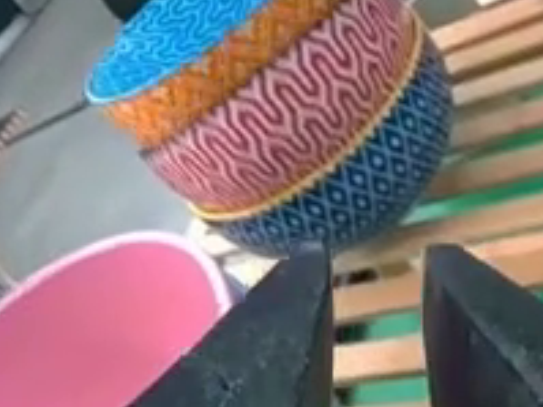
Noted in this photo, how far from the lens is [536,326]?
8.1 cm

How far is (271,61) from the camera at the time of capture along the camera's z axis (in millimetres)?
290

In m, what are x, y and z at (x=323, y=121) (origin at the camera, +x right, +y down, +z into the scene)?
(0.018, -0.028, 0.301)

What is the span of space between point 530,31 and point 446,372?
327 millimetres

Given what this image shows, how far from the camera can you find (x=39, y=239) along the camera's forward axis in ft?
11.117

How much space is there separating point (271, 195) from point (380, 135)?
0.044 m

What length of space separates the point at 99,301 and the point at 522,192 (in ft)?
0.655

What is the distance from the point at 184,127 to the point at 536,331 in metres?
0.232

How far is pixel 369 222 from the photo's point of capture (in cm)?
32.8

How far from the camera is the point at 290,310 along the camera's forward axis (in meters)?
0.087

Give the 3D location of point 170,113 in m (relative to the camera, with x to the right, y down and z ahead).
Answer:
(-0.034, -0.031, 0.303)

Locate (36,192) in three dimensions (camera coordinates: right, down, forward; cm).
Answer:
(-97.8, -5.1, 373.1)

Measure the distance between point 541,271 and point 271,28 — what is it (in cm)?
12.0

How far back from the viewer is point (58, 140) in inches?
158.47

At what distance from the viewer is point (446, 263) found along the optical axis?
0.099 m

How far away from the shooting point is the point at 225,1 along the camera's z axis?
37.4 cm

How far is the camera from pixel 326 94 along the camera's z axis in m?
0.298
